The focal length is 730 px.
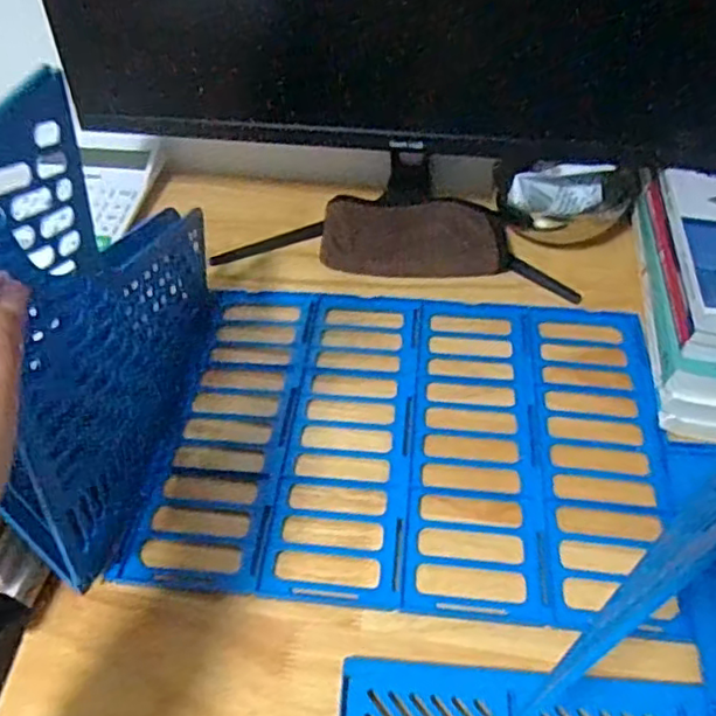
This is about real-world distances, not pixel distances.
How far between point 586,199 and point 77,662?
1.535 ft

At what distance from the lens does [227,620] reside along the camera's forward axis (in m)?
0.396

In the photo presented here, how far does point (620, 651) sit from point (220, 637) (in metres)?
0.209

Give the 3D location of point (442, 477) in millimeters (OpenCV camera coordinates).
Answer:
(53, 75, 459)

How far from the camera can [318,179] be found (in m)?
0.687

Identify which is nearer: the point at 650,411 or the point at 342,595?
the point at 342,595

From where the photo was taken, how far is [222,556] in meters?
0.419

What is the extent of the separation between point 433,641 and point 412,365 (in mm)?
196

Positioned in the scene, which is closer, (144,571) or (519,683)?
(519,683)

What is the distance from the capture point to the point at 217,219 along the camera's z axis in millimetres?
674

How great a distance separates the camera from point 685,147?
552mm

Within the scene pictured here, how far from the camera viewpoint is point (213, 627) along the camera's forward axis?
0.394m

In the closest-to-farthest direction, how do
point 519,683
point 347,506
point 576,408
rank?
point 519,683, point 347,506, point 576,408

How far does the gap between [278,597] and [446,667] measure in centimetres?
9.7

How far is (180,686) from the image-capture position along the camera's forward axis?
37.3cm

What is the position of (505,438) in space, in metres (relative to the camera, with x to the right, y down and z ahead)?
(0.094, 0.052, 0.474)

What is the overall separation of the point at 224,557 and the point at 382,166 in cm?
39.1

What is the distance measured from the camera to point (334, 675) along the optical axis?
37.1 cm

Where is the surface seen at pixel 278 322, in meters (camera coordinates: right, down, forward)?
(-0.059, -0.026, 0.546)

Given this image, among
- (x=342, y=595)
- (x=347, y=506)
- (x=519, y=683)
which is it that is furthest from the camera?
(x=347, y=506)

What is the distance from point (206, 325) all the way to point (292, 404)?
3.78 inches

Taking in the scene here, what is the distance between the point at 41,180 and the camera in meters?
0.284

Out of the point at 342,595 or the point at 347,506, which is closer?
the point at 342,595
